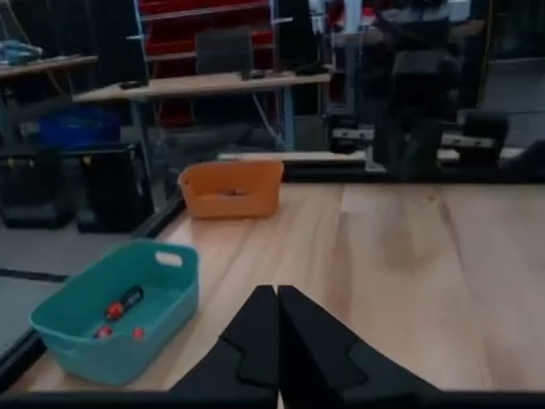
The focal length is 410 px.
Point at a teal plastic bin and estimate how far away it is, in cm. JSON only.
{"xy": [153, 265], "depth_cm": 45.9}
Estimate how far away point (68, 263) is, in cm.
229.9
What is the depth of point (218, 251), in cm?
53.6
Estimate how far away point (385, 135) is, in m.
0.45
